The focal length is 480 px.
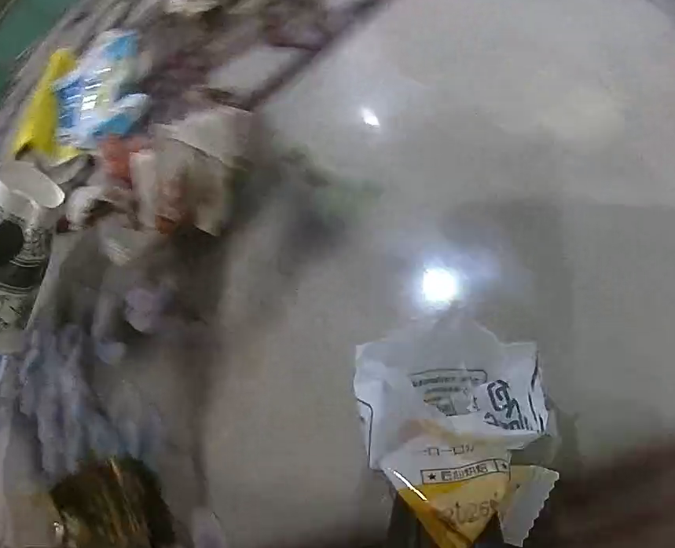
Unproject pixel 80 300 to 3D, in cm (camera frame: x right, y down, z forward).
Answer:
(-16.0, 0.7, 27.2)

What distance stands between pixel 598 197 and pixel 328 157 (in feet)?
0.375

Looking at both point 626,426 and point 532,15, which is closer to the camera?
point 626,426

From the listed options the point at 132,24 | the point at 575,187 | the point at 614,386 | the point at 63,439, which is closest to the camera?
the point at 614,386

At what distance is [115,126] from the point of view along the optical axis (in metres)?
0.292

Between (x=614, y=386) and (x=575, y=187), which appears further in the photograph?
(x=575, y=187)

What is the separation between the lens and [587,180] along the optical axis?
0.512 feet

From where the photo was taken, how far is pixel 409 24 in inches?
8.96

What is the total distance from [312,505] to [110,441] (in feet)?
0.409

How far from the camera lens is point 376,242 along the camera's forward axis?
18.4 centimetres

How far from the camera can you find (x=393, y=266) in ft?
0.581

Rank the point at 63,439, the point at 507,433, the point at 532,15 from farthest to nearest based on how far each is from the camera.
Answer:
the point at 63,439, the point at 532,15, the point at 507,433

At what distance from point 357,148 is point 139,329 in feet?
0.447

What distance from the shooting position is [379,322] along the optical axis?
17.1 cm

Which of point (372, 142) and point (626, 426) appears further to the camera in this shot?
point (372, 142)

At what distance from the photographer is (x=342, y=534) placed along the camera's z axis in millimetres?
150

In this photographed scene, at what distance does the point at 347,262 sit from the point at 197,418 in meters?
0.091

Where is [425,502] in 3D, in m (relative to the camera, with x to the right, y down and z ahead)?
(0.018, 0.050, 0.097)

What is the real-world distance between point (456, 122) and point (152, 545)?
0.729ft

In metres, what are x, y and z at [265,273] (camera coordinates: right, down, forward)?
(-0.030, -0.001, 0.204)

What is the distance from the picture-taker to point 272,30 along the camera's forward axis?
0.921 ft

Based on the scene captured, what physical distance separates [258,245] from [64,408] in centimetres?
15.9

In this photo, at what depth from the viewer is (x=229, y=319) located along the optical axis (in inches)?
8.06
